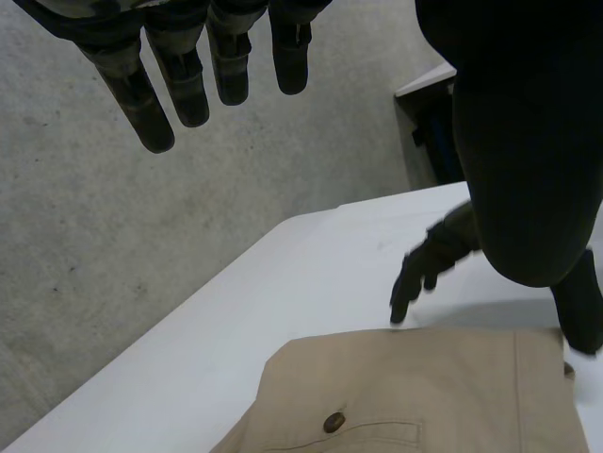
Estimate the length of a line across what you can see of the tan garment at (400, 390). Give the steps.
Real size ≈ 25.8 cm
Endpoints: (258, 390), (574, 390)
Size in pixels = 574 − 258 = 316 px
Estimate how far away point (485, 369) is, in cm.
28.2
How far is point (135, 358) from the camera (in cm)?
60.1
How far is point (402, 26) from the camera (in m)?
1.858
